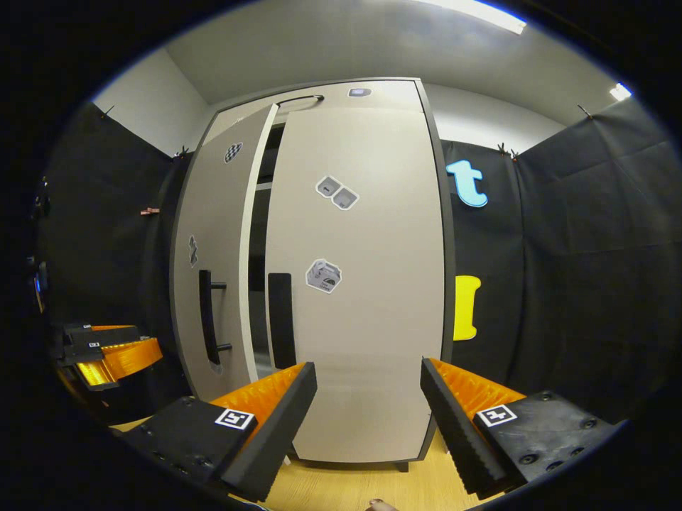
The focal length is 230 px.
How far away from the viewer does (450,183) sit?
0.855m

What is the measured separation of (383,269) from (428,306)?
8.6 centimetres

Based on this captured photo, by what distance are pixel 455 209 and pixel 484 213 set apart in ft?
0.448

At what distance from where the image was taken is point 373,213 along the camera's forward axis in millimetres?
311

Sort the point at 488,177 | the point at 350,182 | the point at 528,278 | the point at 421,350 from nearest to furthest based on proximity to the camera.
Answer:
the point at 421,350 < the point at 350,182 < the point at 528,278 < the point at 488,177

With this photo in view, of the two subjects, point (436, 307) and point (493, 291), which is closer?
point (436, 307)

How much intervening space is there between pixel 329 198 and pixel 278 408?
30.0 centimetres

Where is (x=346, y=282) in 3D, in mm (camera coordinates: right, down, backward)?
(7, 41, -304)

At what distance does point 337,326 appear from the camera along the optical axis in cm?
29.8

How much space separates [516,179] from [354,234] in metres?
1.058

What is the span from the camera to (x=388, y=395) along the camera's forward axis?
0.273 meters

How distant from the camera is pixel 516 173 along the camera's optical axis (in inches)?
32.04

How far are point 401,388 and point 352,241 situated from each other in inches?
10.14

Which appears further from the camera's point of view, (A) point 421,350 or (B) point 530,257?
(B) point 530,257

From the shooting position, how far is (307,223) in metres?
0.323

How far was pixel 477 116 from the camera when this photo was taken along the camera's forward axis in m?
0.916

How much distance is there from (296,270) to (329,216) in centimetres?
9.8

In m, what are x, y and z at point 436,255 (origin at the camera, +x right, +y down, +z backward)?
(0.131, 0.000, -0.291)

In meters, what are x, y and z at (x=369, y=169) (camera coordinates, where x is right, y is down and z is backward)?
(0.040, -0.148, -0.321)

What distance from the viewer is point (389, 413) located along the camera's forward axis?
0.875ft

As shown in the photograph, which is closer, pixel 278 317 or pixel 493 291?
pixel 278 317

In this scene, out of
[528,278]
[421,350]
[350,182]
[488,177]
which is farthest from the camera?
[488,177]

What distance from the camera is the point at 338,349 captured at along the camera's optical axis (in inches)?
11.55
